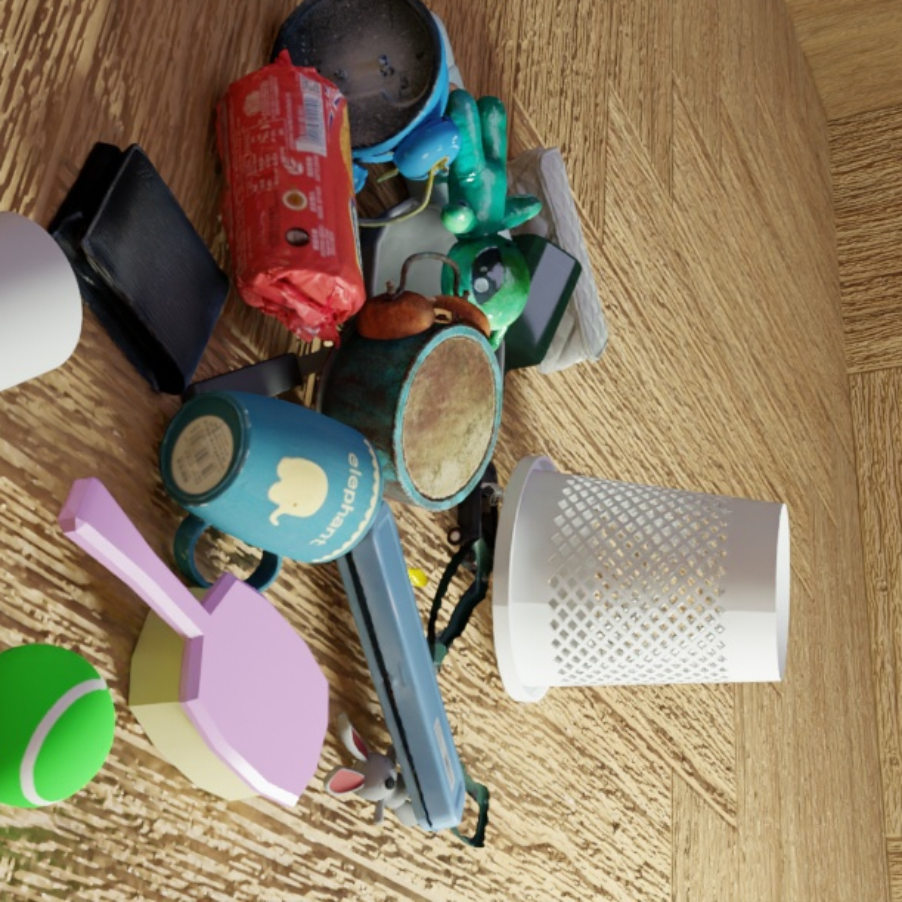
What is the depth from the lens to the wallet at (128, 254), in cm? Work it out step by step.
Edge pixels: (80, 173), (201, 360)
True size across the line of sight ≈ 11.7 cm
Size in the image = √((201 − 80)² + (360 − 173)²) = 223 px
Focal length ≈ 1350 px
Distance from the camera = focal length × true size ÷ size in the image = 1350 × 11.7 ÷ 223 = 70.8 cm
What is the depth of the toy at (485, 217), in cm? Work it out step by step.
Edge pixels: (503, 104), (490, 342)
True size across the line of sight ≈ 16.8 cm
Size in the image = √((503 − 490)² + (342 − 104)²) = 238 px
Distance from the camera = focal length × true size ÷ size in the image = 1350 × 16.8 ÷ 238 = 95.3 cm
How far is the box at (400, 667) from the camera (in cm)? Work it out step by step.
Edge pixels: (364, 536), (445, 830)
True size across the line of sight ≈ 19.2 cm
Size in the image = √((445 − 364)² + (830 − 536)²) = 305 px
Distance from the camera = focal length × true size ÷ size in the image = 1350 × 19.2 ÷ 305 = 85.0 cm
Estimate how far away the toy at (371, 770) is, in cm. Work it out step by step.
Edge pixels: (339, 714), (415, 825)
True size across the line of sight ≈ 8.2 cm
Size in the image = √((415 − 339)² + (825 − 714)²) = 135 px
Distance from the camera = focal length × true size ÷ size in the image = 1350 × 8.2 ÷ 135 = 82.0 cm
